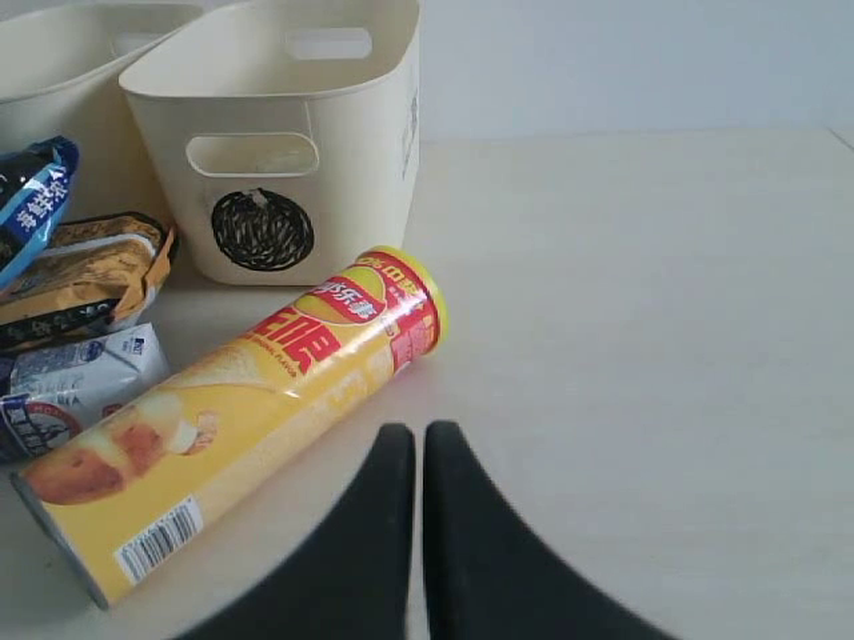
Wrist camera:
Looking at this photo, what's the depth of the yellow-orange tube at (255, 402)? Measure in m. About 0.294 metres.
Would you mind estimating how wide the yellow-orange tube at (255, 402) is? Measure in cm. Best guess: 6.1 centimetres.
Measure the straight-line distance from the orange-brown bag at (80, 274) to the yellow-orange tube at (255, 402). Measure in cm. Approximately 14.5 centimetres.
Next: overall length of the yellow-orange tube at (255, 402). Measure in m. It's about 0.207 metres long.
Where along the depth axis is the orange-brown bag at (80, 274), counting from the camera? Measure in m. 0.363 metres.
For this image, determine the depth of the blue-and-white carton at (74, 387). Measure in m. It's about 0.327 metres away.
